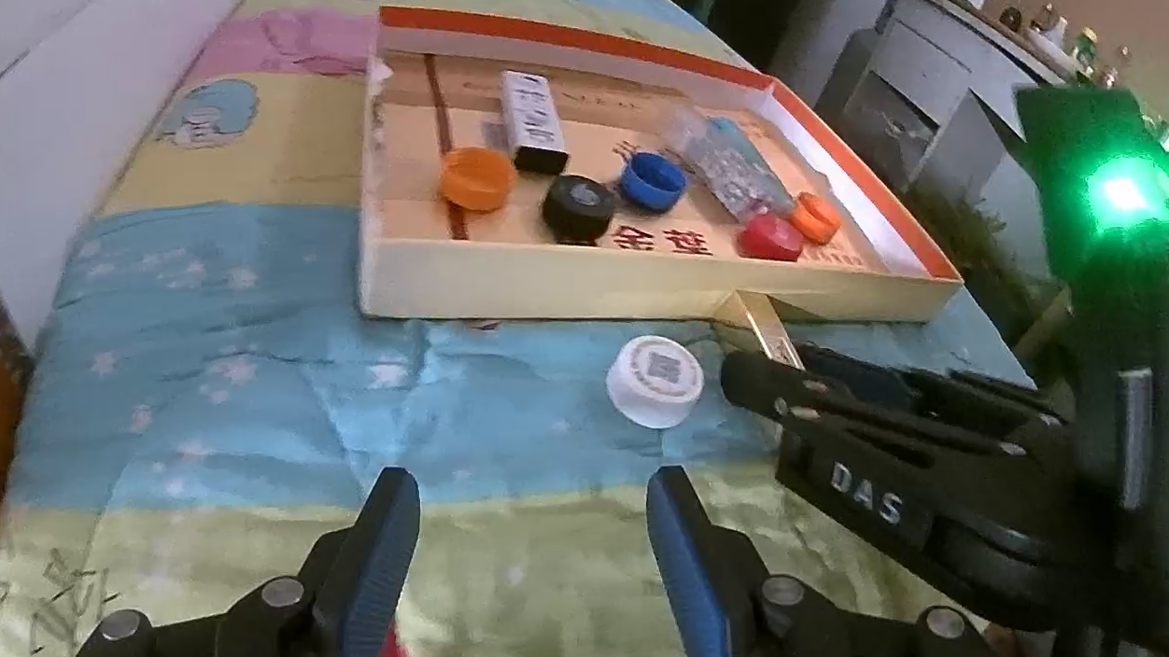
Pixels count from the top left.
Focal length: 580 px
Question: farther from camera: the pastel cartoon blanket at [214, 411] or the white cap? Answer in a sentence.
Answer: The farther one is the white cap.

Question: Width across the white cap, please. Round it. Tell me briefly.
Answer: 3 centimetres, roughly.

